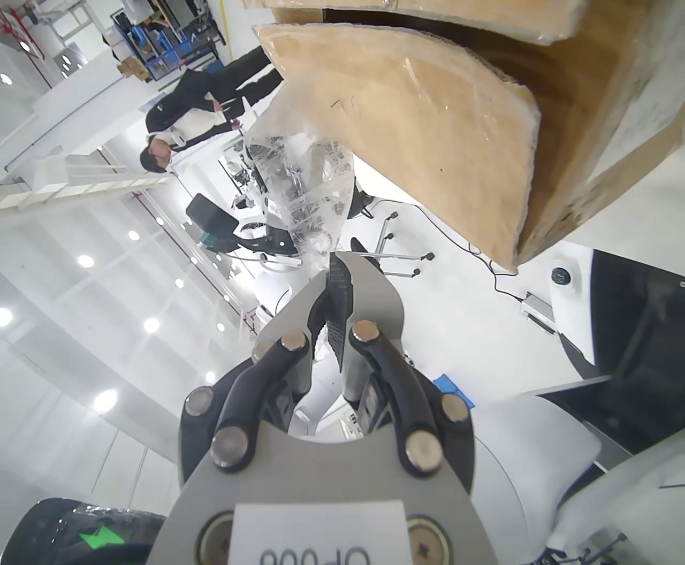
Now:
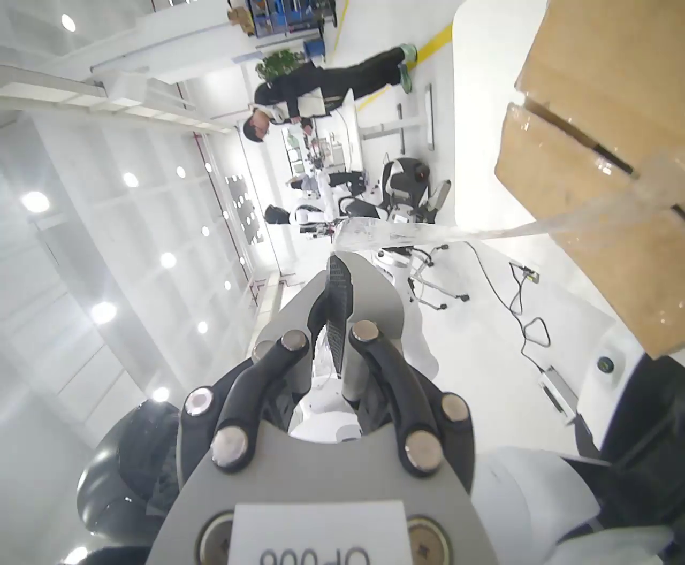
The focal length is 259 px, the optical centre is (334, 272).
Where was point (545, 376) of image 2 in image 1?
[525, 304]
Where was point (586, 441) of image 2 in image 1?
[578, 358]
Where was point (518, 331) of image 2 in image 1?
[486, 269]
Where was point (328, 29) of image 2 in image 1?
[220, 48]
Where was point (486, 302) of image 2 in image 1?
[449, 252]
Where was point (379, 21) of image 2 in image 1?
[257, 20]
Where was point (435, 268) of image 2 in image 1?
[395, 238]
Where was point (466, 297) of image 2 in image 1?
[431, 255]
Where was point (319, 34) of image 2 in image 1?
[215, 57]
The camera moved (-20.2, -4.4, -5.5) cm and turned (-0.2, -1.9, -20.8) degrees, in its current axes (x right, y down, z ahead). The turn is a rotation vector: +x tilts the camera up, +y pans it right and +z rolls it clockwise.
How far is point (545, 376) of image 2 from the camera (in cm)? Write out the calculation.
Same point in image 1: (525, 304)
Lens distortion: too large to triangulate
Depth by eye: about 127.4 cm
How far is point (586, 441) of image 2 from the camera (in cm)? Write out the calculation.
Same point in image 1: (578, 358)
Lens distortion: too large to triangulate
Depth by eye: about 75.9 cm
